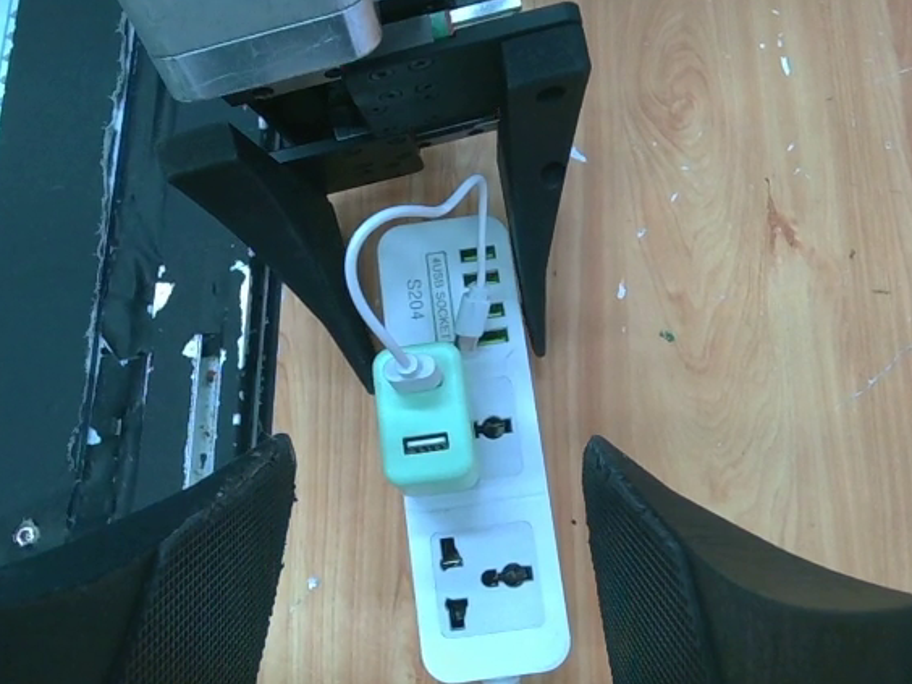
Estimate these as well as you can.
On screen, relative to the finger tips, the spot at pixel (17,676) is lower.
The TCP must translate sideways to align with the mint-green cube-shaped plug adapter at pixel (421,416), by 6 mm to the left.
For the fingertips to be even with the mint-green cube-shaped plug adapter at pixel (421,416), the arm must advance 31 mm.
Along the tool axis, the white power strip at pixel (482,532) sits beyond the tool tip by 25 mm.
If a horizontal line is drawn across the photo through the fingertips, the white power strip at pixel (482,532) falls below it.
